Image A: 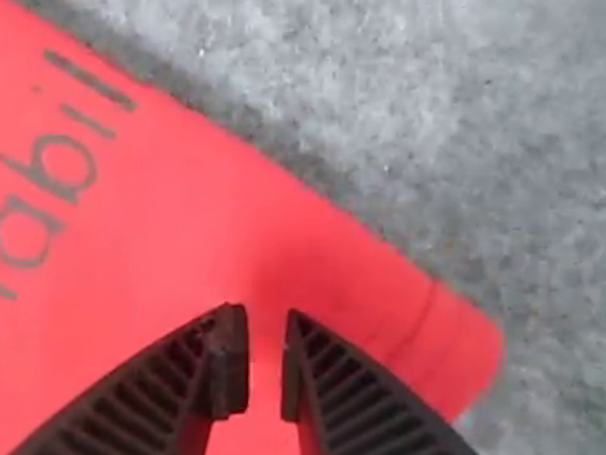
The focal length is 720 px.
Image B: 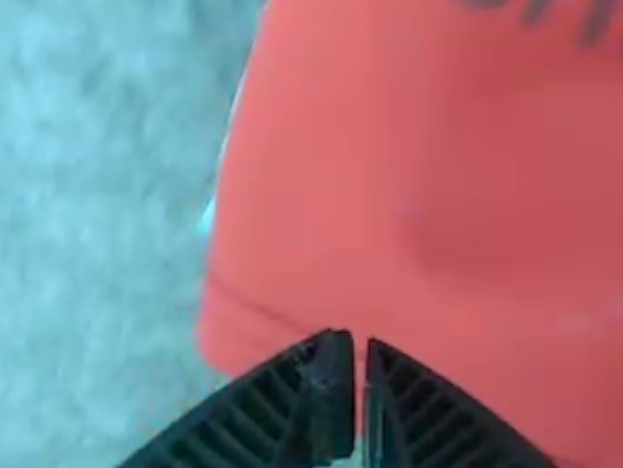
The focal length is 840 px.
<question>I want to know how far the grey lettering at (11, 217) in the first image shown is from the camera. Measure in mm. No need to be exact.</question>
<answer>About 128 mm.</answer>
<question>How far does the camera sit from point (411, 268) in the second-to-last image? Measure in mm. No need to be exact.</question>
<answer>Close to 136 mm.</answer>
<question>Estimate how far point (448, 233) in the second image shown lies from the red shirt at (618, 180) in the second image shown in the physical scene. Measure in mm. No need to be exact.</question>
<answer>Estimated: 34 mm.</answer>
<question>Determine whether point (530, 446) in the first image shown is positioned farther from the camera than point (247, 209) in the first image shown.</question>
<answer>Yes</answer>
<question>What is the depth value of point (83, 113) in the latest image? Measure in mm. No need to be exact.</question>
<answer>About 211 mm.</answer>
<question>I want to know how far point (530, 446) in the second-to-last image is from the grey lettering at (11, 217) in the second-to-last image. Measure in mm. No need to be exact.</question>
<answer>approx 118 mm</answer>
